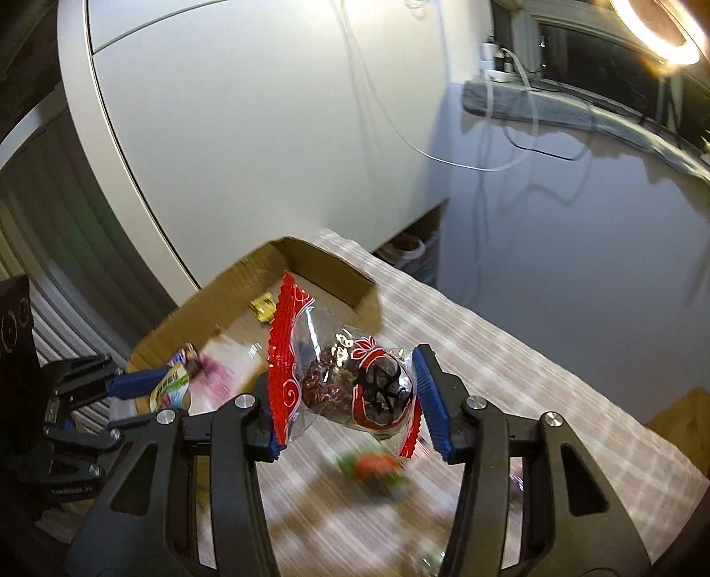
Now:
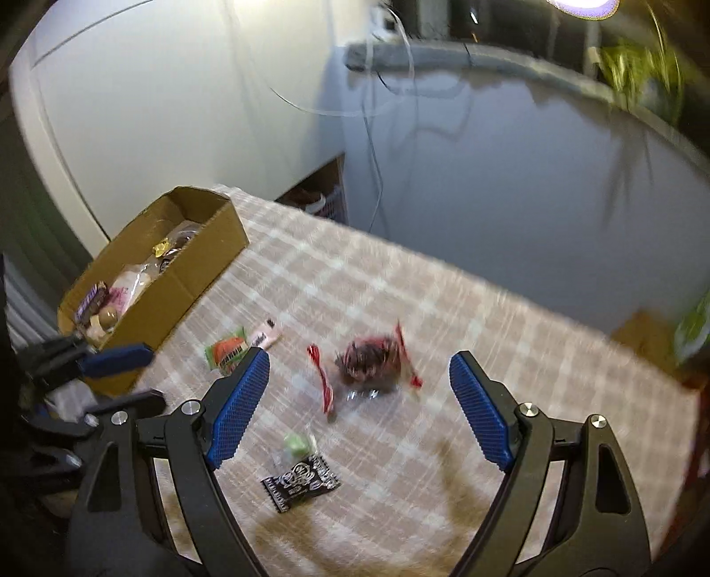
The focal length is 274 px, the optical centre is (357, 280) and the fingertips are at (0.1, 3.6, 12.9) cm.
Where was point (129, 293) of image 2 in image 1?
[237, 379]
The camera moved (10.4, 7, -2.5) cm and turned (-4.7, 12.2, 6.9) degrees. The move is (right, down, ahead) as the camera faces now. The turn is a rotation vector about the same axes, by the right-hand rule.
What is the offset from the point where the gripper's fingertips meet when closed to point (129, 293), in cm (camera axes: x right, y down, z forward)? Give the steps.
In image 1: (237, 379)
Lens distortion: too large to triangulate
Estimated depth ~ 21.5 cm
Right of the camera ~ -24.1 cm
Down from the camera ~ 1.3 cm
From the fingertips = (right, down, depth) - fingertips = (-24.1, 1.3, 21.5) - (0.1, 3.6, 12.9) = (-24.2, -2.3, 8.6) cm
Is that point where the fingertips would close? no
